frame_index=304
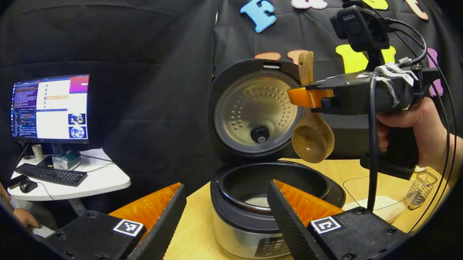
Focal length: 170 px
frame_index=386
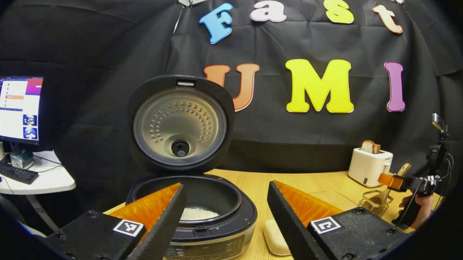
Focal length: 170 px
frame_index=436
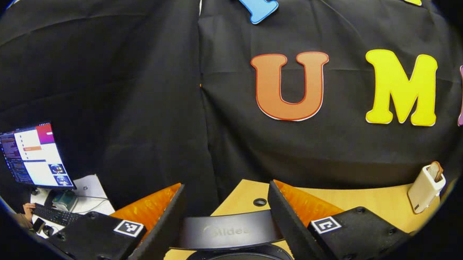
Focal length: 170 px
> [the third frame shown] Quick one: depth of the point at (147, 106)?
around 69.3 cm
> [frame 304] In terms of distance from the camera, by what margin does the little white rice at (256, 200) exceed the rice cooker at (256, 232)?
around 16.7 cm
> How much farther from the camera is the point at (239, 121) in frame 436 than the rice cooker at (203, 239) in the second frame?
56.1 cm
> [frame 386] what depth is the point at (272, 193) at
around 13.6 cm
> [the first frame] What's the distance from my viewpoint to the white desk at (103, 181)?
around 41.8 cm
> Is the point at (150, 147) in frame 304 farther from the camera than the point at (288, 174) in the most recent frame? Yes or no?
yes
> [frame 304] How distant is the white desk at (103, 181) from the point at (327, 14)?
around 130.4 cm
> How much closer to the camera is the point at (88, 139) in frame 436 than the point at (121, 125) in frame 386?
23.0 cm
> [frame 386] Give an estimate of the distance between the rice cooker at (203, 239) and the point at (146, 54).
around 105.9 cm
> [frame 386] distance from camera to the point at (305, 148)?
around 74.2 cm
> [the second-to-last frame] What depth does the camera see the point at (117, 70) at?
around 71.5 cm
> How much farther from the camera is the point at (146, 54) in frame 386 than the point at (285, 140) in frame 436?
17.8 cm
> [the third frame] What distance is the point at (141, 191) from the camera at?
around 78.8 cm
